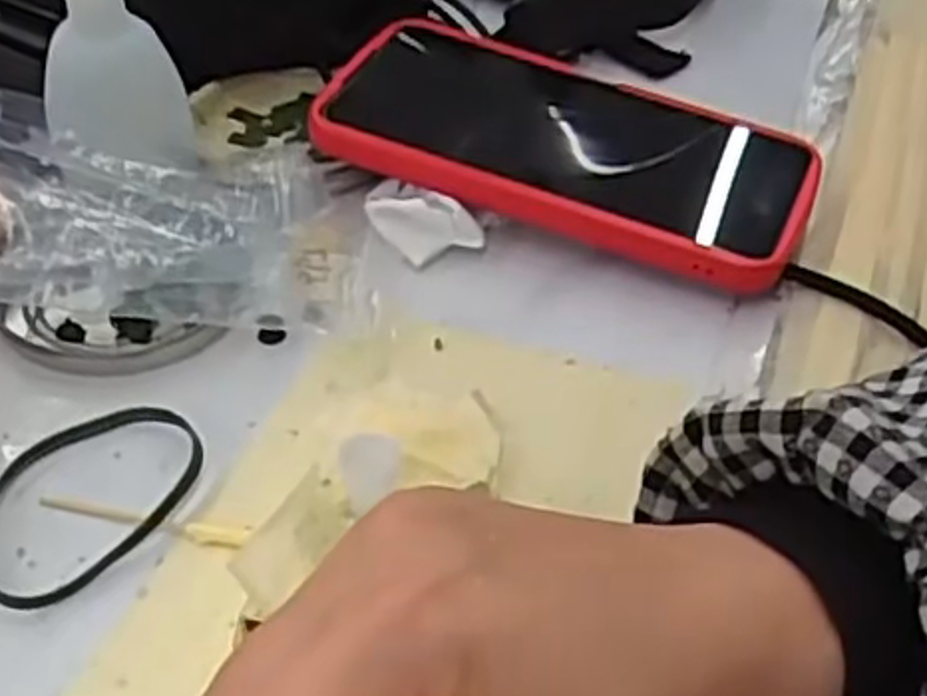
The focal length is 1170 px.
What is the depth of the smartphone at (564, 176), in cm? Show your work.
Opposite edges: (332, 79), (805, 227)
Actual size parallel to the image plane ≈ 17.3 cm
Apparent size = sqrt((805 - 332)^2 + (227 - 79)^2) = 496 px
Depth = focal length * actual size / apparent size = 1170 * 17.3 / 496 = 40.8 cm
